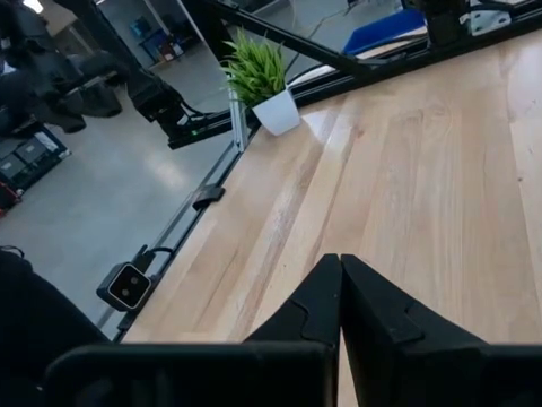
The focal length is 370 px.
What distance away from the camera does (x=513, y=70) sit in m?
0.438

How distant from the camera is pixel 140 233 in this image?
2828 mm

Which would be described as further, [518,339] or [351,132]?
[351,132]

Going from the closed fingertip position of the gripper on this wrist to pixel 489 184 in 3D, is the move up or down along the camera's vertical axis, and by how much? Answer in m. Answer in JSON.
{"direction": "up", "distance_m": 0.037}

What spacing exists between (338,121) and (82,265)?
2.840m

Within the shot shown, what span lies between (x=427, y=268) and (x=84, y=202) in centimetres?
426.7

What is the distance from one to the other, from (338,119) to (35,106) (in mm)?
418

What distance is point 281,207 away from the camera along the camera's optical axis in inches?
18.82

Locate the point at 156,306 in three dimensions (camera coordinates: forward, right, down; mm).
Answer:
(457, -139, 126)

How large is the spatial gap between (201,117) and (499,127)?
685mm

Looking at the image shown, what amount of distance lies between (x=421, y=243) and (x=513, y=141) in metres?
0.149

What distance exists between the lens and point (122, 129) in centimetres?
551.1

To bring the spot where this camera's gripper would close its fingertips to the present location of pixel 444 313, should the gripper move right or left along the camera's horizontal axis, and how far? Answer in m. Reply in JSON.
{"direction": "right", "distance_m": 0.107}

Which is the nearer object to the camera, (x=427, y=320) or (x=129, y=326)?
(x=427, y=320)

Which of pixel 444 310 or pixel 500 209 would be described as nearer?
pixel 444 310

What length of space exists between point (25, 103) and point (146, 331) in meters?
0.323

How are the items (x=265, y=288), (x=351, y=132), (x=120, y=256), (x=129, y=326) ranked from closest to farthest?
(x=265, y=288), (x=129, y=326), (x=351, y=132), (x=120, y=256)

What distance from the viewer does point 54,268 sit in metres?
3.103

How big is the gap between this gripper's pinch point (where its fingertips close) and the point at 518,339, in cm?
18.8

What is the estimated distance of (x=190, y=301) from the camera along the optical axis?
42.9 centimetres

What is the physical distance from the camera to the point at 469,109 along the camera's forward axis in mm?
424

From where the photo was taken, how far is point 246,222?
1.621ft

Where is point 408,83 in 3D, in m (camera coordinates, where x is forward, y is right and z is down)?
(0.558, 0.216, -0.189)

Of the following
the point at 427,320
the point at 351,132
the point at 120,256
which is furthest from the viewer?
the point at 120,256

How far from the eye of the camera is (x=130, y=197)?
137.21 inches

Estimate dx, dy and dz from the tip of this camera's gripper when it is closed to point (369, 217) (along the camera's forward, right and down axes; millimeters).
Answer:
(268, 84, -5)

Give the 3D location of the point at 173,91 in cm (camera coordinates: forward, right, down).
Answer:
(86.0, -22.2, -25.8)
